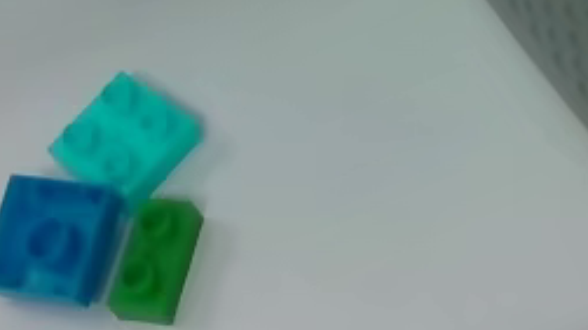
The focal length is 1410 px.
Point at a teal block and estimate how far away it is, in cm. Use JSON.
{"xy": [132, 136], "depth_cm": 39.3}
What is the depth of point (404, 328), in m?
0.347
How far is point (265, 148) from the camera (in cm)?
39.0
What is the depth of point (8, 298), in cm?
38.3
